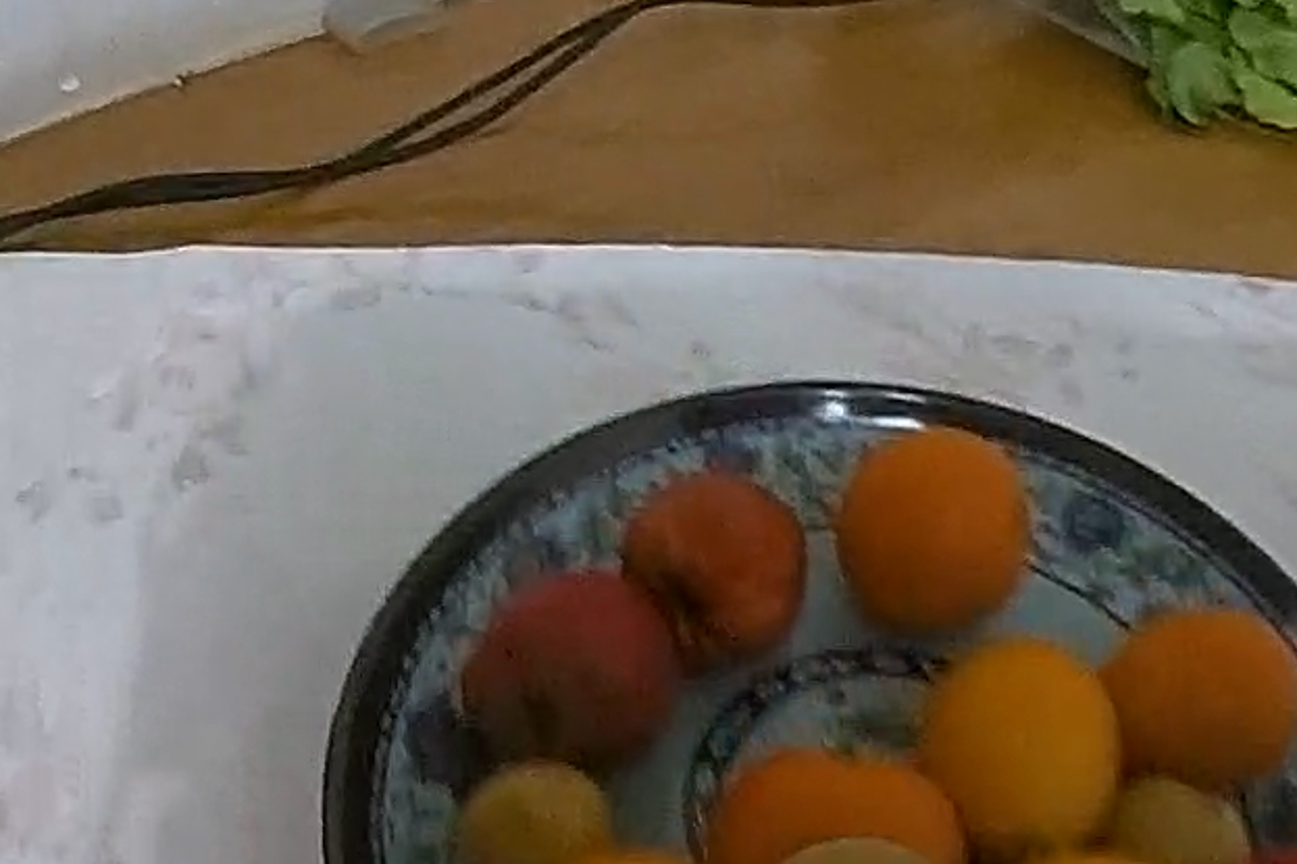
Input: I'm curious how wide the orange at column 933, row 517 is. (in meters) Round it. Answer in JSON.
Output: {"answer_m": 0.03}
Input: How far is the orange at column 933, row 517 to the blue-patterned plate at column 1129, row 546 in meters? Round it. Answer in JSON.
Output: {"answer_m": 0.05}
